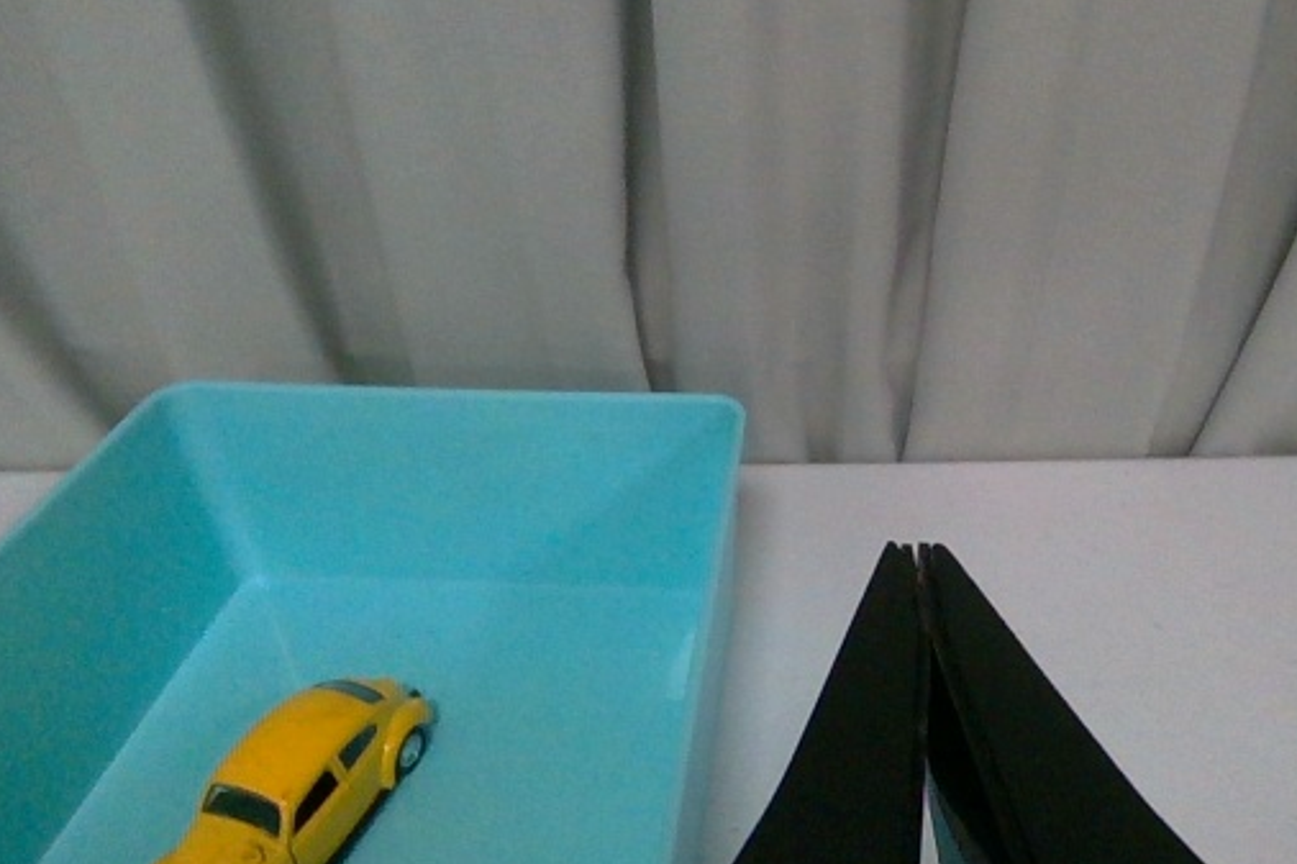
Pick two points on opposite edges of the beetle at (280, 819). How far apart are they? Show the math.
True size ≈ 4.7 cm
Opposite edges: (214, 772), (333, 856)
Size in pixels = √((333 - 214)² + (856 - 772)²) = 146 px
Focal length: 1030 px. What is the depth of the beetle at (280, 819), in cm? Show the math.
Depth = focal length × true size / size in pixels = 1030 × 4.7 / 146 = 33.2 cm
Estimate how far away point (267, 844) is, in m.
0.313
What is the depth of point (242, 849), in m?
0.311
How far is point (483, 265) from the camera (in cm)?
45.3
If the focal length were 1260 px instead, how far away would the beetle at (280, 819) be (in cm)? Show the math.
Depth = focal length × true size / size in pixels = 1260 × 4.7 / 146 = 40.6 cm
